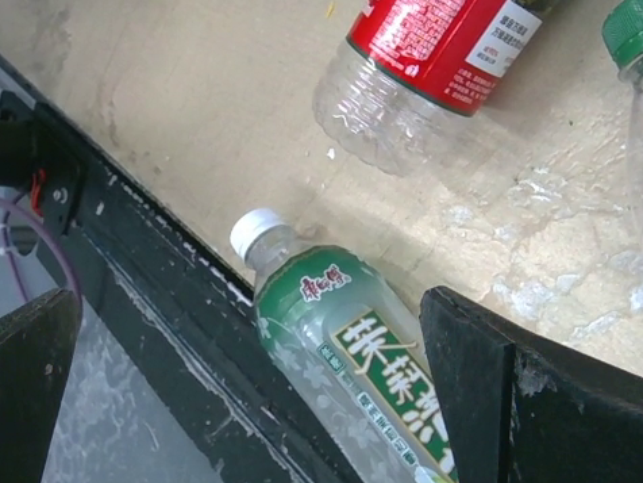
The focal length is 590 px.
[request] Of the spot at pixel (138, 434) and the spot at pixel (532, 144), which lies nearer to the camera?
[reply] spot at pixel (532, 144)
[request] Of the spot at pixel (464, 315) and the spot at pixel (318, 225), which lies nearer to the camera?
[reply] spot at pixel (464, 315)
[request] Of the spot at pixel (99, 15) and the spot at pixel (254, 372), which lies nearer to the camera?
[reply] spot at pixel (254, 372)
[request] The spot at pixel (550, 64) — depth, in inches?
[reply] 9.7
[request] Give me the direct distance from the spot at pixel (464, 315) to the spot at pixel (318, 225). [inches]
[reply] 8.1
